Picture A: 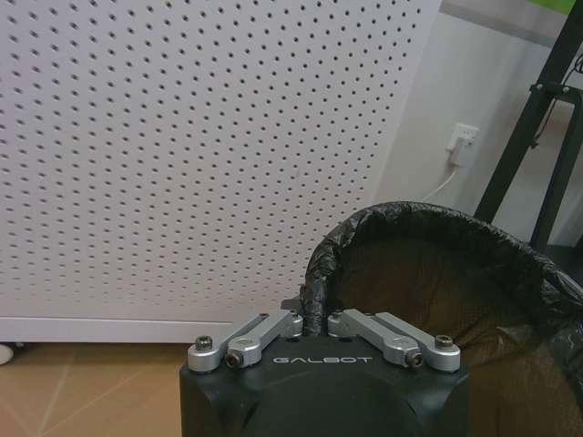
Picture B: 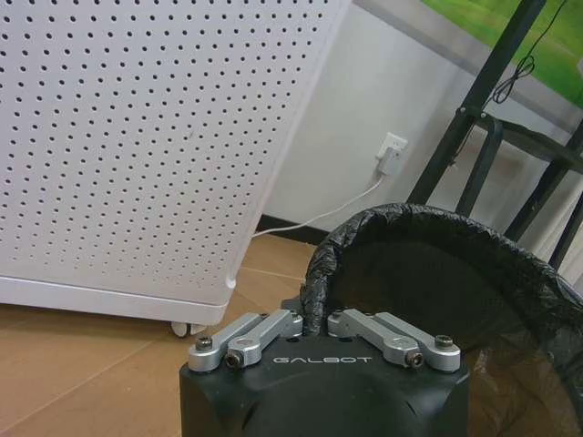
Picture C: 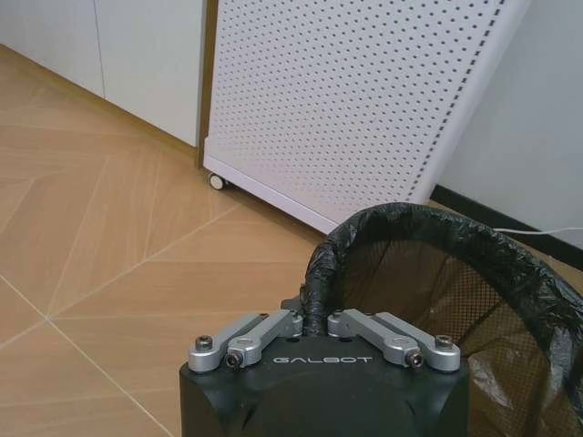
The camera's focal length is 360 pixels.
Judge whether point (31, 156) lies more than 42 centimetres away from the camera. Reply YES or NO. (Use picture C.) YES
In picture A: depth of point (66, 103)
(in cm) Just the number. 39.9
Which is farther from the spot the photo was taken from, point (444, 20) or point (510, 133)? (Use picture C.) point (510, 133)
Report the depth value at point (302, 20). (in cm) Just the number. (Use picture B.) 41.9
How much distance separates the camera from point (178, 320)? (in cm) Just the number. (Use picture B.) 56.9
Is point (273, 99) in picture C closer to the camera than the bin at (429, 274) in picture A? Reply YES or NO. NO
